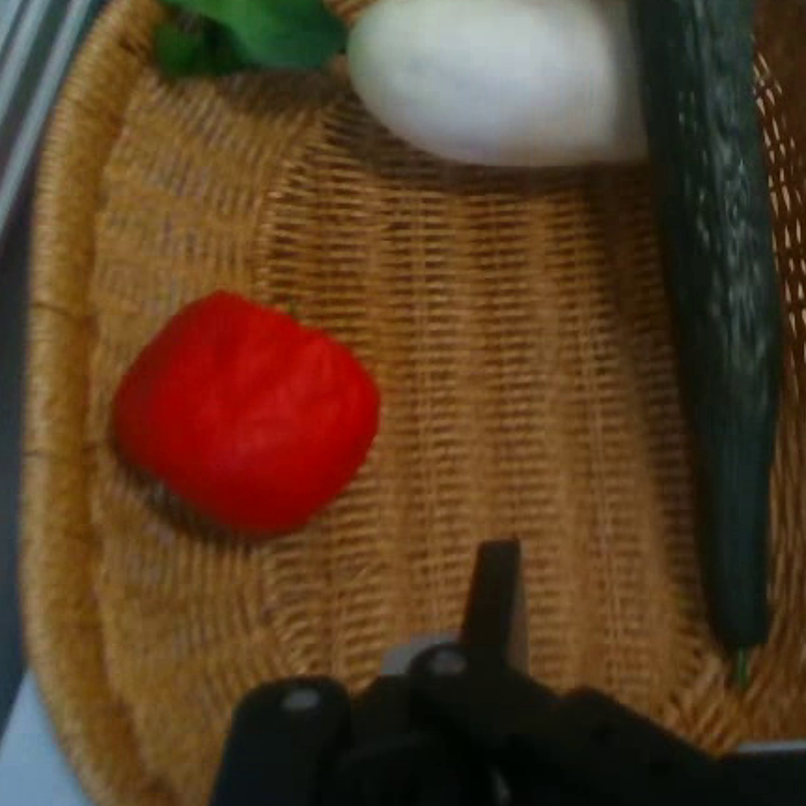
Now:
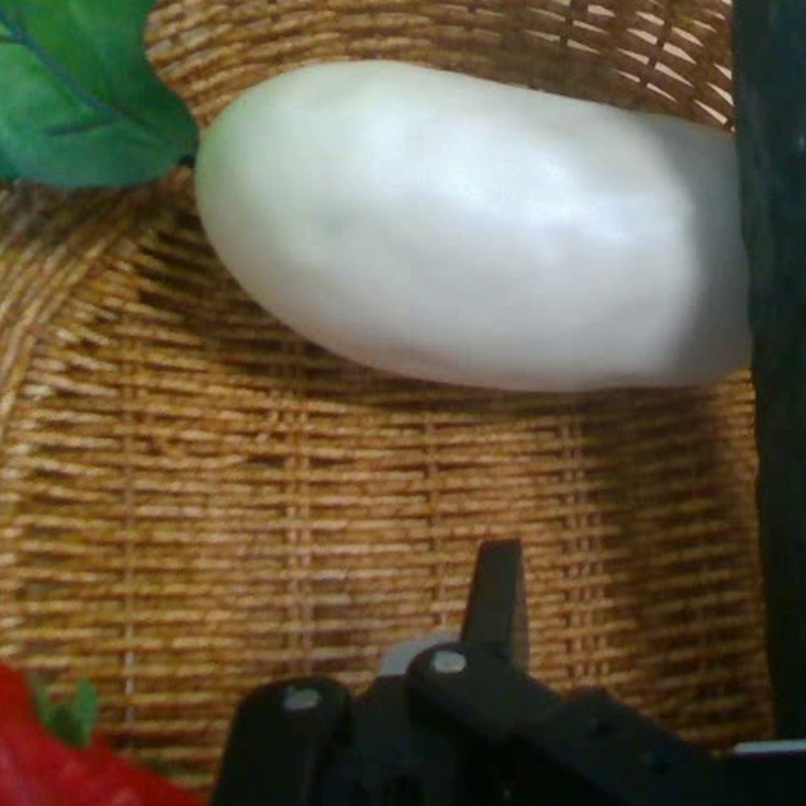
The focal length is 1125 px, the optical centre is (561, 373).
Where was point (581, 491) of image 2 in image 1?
[582, 233]
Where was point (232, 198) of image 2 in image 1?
[363, 61]
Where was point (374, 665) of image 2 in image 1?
[461, 333]
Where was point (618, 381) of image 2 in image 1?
[588, 154]
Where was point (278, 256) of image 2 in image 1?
[389, 91]
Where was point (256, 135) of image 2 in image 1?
[373, 25]
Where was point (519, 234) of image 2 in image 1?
[514, 64]
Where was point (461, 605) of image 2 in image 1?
[510, 299]
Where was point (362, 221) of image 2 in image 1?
[430, 65]
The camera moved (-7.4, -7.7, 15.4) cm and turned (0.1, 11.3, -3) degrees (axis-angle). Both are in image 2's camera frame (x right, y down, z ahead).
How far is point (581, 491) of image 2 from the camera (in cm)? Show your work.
Match in image 1: (582, 233)
Lens distortion: small
With the camera's turn undone = (582, 233) rotated by (-0.1, -11.3, 3) degrees = (366, 228)
Disparity in y = 228 - 491 = -263 px
Pixels from centre = 228 - 373 = -145 px
Depth = (focal length * move down - pixels from centre * move ahead) / disparity = (1125 * (-7.7) - (-145) * 15.4) / (-263) = (-8662.5 - (-2233)) / (-263) = -6429.5 / (-263) = 24.4 cm
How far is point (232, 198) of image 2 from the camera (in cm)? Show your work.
Match in image 1: (363, 61)
Lens distortion: small
With the camera's turn undone = (363, 61) rotated by (-0.1, -11.3, 3) degrees = (141, 29)
Disparity in y = 29 - 198 = -169 px
Pixels from centre = 29 - 373 = -344 px
Depth = (focal length * move down - pixels from centre * move ahead) / disparity = (1125 * (-7.7) - (-344) * 15.4) / (-169) = (-8662.5 - (-5297.6)) / (-169) = -3364.9 / (-169) = 19.9 cm
